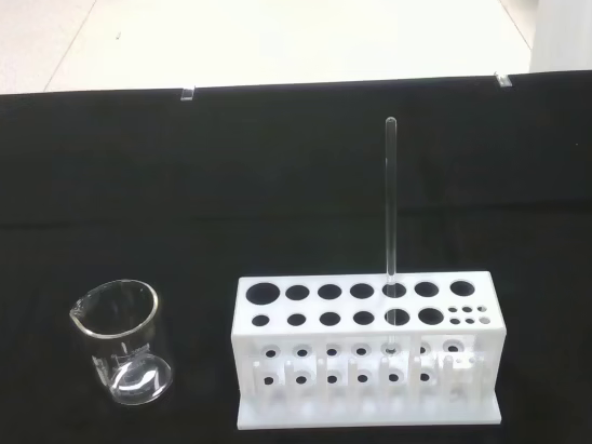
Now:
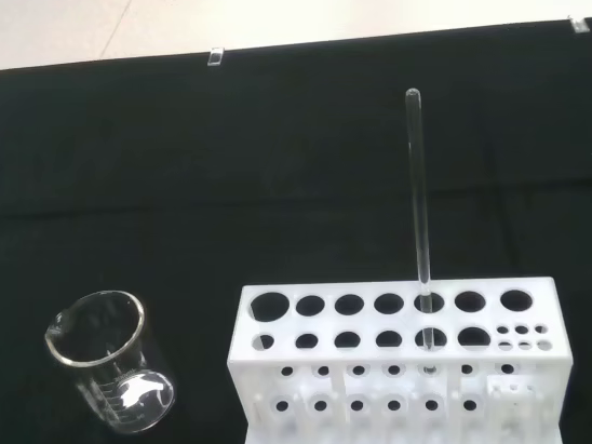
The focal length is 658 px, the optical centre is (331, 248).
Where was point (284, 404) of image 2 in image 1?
[270, 379]
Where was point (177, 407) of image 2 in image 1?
[175, 385]
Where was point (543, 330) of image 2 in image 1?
[483, 309]
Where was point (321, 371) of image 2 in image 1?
[300, 353]
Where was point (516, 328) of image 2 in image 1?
[463, 308]
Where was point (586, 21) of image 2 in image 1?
[509, 77]
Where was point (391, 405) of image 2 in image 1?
[360, 378]
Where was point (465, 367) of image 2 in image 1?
[419, 348]
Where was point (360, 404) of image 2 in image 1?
[334, 378]
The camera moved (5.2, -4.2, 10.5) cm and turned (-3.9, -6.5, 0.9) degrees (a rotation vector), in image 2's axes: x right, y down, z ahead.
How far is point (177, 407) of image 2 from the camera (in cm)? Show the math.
In image 1: (175, 385)
Lens distortion: small
With the camera's turn undone = (175, 385) rotated by (3.9, 6.5, -0.9) degrees = (255, 338)
Parallax in x = 255 - 177 = 78 px
Pixels from centre = 255 - 331 = -76 px
Depth = (focal length * move right - pixels from centre * move ahead) / parallax = (658 * 5.2 - (-76) * 10.5) / 78 = (3421.6 - (-798)) / 78 = 4219.6 / 78 = 54.1 cm
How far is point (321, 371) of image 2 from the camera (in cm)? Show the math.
In image 1: (300, 353)
Lens distortion: small
With the camera's turn undone = (300, 353) rotated by (3.9, 6.5, -0.9) degrees = (376, 307)
Parallax in y = 307 - 371 = -64 px
Pixels from centre = 307 - 248 = 59 px
Depth = (focal length * move down - pixels from centre * move ahead) / parallax = (658 * (-4.2) - 59 * 10.5) / (-64) = (-2763.6 - 619.5) / (-64) = -3383.1 / (-64) = 52.9 cm
